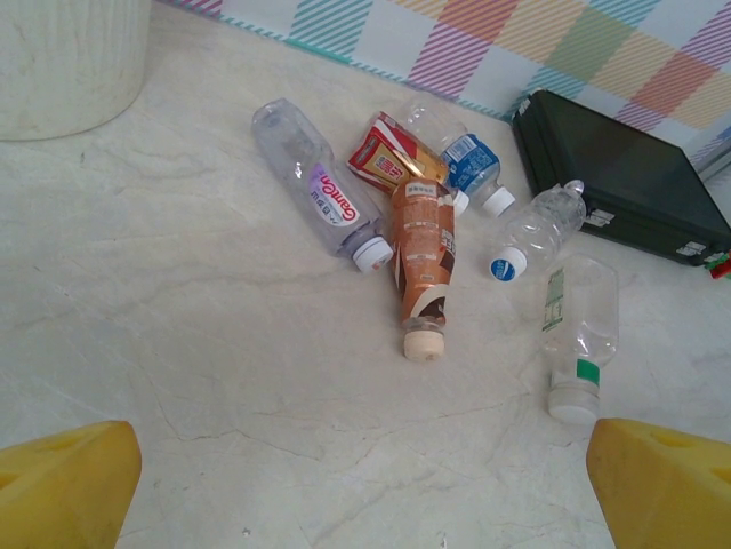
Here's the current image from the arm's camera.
To grab the mid-table bottles at pixel x=420, y=257, do I steer left or right?
=> Right
Forward distance along the gripper's axis, fingertips to the mid-table bottles at pixel x=420, y=257?
=> 28.1 centimetres
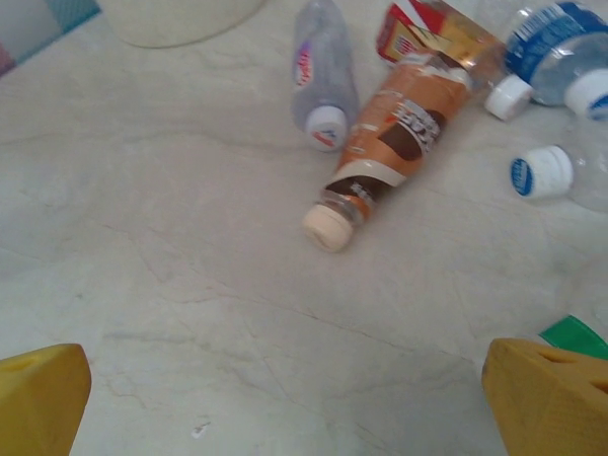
To grab the brown-labelled bottle at pixel x=395, y=138, do I steer left or right?
=> Right
Forward distance along the gripper's axis, fingertips to the brown-labelled bottle at pixel x=395, y=138?
=> 19.0 centimetres
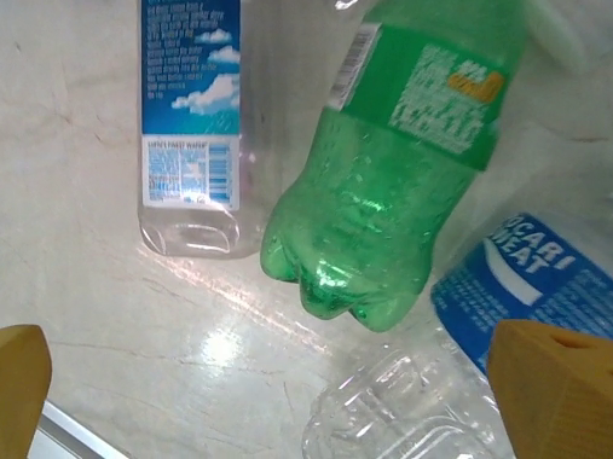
To grab the green bottle at pixel x=399, y=133, do I steer left or right?
=> Right
Forward distance along the gripper's axis, fingertips to the green bottle at pixel x=399, y=133?
=> 7.2 centimetres
